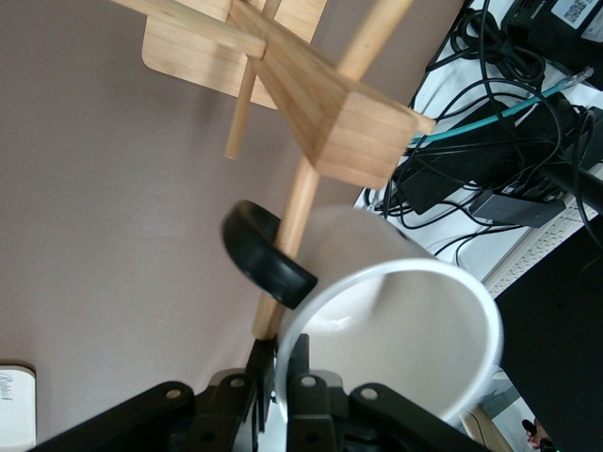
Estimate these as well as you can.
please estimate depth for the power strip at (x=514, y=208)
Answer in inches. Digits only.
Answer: 24.1
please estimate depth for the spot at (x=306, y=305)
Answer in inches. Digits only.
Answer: 5.2
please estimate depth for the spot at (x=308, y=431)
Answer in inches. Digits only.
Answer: 3.4
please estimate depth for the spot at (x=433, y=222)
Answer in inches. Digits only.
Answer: 25.5
